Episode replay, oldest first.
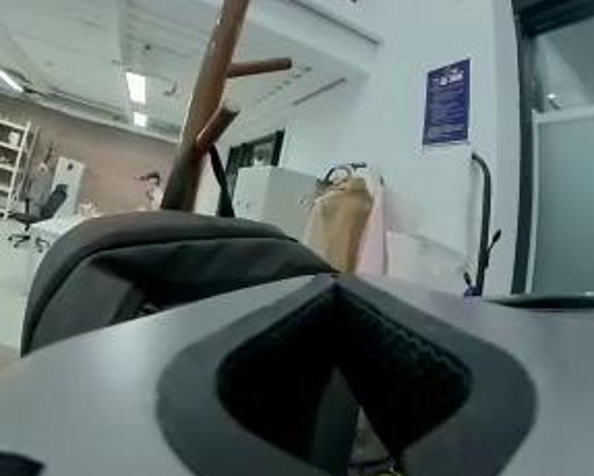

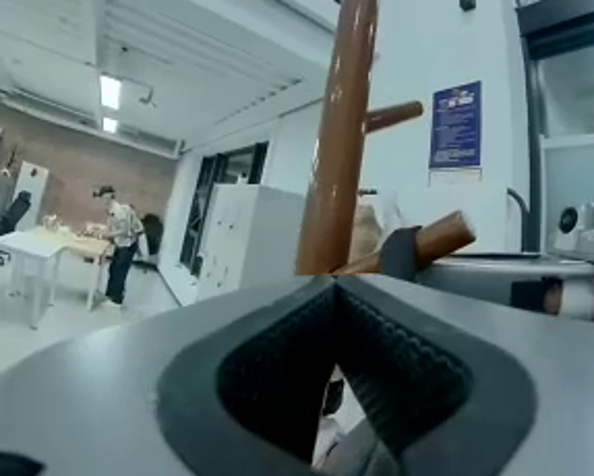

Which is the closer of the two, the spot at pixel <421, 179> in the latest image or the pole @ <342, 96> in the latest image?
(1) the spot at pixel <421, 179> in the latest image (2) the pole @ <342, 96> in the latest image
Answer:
(2)
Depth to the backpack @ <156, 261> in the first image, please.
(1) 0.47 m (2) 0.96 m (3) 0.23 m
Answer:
(3)
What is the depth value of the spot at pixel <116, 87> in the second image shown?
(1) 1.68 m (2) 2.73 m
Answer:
(2)
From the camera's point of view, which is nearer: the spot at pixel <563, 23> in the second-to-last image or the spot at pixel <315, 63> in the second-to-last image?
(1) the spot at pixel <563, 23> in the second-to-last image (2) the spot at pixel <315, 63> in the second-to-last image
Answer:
(1)
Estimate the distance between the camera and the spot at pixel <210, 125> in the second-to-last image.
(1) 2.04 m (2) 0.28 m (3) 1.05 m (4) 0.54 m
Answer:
(2)
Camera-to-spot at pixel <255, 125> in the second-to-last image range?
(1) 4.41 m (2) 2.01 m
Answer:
(1)
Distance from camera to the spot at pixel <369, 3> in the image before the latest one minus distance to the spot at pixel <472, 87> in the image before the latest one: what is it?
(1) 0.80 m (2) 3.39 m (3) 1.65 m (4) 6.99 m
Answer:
(1)
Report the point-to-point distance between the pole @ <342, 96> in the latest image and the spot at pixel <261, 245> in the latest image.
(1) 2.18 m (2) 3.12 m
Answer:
(1)
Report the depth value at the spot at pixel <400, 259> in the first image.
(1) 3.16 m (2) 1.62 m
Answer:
(2)
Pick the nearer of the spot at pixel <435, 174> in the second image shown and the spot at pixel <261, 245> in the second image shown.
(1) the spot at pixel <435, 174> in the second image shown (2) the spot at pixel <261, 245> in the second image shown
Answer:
(1)
